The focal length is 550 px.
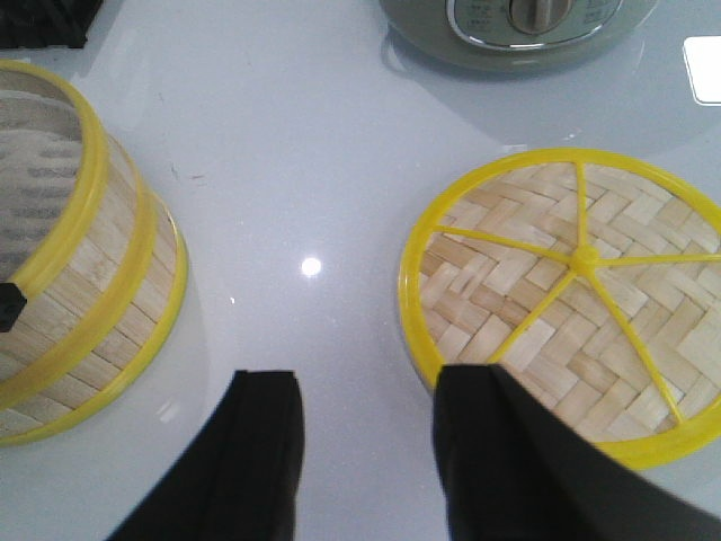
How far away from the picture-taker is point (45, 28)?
553 mm

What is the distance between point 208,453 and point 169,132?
452 millimetres

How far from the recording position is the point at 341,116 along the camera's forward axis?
0.475m

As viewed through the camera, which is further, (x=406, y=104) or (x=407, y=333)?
(x=406, y=104)

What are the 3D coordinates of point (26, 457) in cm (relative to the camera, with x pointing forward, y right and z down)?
(35.8, -21.1, 12.7)

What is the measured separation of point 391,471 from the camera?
326mm

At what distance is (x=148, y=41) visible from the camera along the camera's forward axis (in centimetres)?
55.7

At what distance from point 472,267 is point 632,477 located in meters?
0.284

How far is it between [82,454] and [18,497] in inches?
1.73

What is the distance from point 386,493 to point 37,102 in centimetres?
32.8

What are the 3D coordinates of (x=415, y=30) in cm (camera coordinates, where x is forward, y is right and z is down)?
(45.7, 4.8, -18.6)

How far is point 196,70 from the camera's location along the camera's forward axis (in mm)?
526

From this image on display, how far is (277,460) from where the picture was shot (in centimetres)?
8.1

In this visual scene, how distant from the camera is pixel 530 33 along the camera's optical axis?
1.316 ft

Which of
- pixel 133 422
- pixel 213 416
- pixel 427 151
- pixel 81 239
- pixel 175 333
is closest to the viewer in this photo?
pixel 213 416

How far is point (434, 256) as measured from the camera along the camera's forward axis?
0.368 metres

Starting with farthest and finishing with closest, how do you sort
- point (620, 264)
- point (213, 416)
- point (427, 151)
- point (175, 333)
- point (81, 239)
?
point (427, 151) → point (175, 333) → point (620, 264) → point (81, 239) → point (213, 416)

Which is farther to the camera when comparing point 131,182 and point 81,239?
point 131,182

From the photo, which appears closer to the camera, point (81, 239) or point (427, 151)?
point (81, 239)

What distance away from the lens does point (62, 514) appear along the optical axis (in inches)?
13.26

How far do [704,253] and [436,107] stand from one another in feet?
0.747

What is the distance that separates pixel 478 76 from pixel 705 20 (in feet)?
0.659

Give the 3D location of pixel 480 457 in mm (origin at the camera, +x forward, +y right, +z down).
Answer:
(84, 19, 30)
